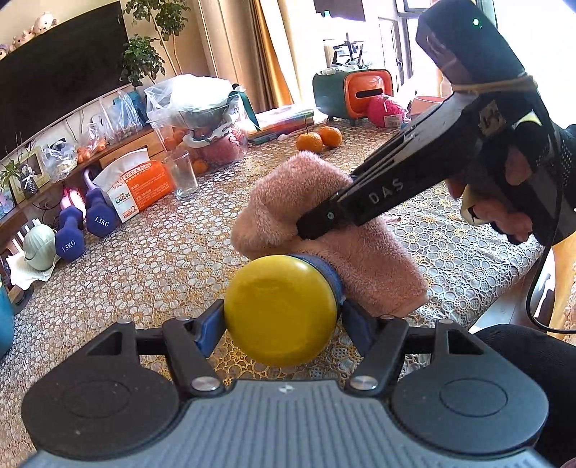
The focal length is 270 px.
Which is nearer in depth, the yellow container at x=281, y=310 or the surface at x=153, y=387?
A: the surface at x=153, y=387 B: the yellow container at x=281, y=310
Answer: A: the surface at x=153, y=387
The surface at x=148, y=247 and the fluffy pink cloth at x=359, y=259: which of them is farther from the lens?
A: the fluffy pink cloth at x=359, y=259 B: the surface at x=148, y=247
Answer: B: the surface at x=148, y=247
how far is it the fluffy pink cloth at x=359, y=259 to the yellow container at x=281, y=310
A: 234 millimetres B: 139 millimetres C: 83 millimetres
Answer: C: 83 millimetres
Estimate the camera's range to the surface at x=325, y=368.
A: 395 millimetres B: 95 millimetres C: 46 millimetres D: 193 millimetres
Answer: D: 193 millimetres
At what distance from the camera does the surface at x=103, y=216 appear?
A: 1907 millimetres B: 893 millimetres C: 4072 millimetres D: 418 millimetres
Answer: D: 418 millimetres
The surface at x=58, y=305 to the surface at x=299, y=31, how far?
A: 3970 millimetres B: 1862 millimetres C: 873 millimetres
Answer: B: 1862 millimetres
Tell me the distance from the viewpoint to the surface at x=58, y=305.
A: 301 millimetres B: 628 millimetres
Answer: A: 301 millimetres
